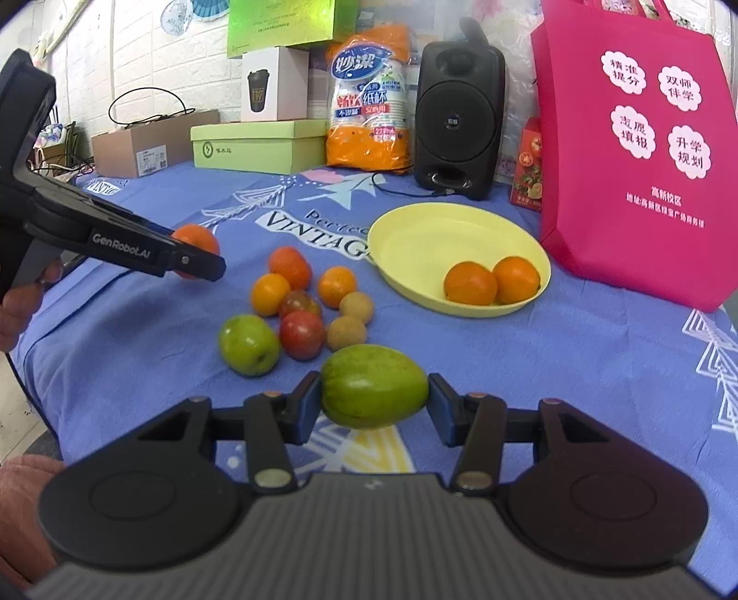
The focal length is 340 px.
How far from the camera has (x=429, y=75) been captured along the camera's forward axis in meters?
0.408

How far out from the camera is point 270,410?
0.278 feet

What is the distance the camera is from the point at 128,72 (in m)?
0.767

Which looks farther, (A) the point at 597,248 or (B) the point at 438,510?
(A) the point at 597,248

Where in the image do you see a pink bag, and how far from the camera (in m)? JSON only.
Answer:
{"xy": [640, 139], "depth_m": 0.281}

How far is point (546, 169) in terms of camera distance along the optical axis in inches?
13.66

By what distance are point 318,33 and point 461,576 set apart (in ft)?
2.113

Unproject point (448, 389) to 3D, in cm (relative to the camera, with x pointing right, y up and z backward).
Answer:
(2.7, -3.3, -11.5)

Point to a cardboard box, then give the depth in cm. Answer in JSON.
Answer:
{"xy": [148, 143], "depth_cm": 58.3}

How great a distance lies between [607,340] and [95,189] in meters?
0.934

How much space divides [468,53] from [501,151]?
0.202m

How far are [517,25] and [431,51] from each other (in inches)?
6.99

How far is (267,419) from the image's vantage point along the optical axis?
79mm

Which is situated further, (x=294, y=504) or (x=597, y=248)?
(x=597, y=248)

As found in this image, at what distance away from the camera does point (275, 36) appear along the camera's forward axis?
482mm

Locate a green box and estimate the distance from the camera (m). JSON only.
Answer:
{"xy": [258, 143], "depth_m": 0.531}

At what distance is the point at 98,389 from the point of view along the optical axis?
0.591 ft

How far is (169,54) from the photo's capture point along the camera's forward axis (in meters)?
0.678

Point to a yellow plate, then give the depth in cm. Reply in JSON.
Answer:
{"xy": [414, 231], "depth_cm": 37.3}

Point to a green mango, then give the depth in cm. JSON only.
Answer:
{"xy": [373, 386], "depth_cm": 11.8}

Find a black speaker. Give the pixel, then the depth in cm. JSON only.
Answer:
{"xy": [456, 120], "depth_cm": 41.9}

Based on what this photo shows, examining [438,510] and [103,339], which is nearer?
[438,510]

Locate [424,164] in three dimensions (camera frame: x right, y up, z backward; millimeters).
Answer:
(77, 194, -478)
